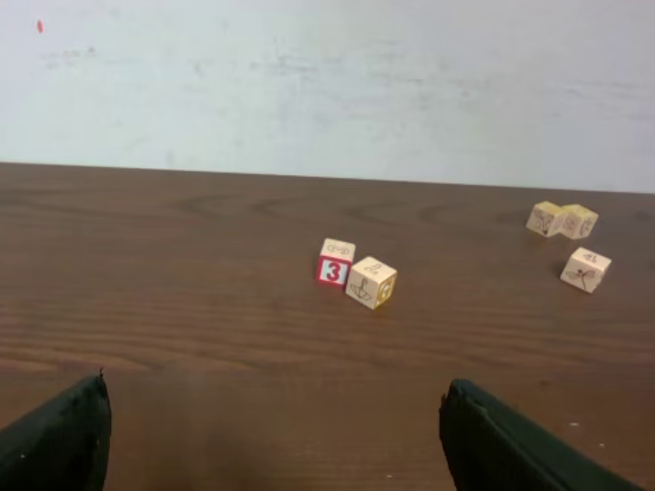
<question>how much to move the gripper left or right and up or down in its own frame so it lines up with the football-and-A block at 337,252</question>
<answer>Right by 5.3 centimeters; down by 11.4 centimeters.</answer>
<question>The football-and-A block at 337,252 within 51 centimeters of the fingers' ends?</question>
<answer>Yes.</answer>
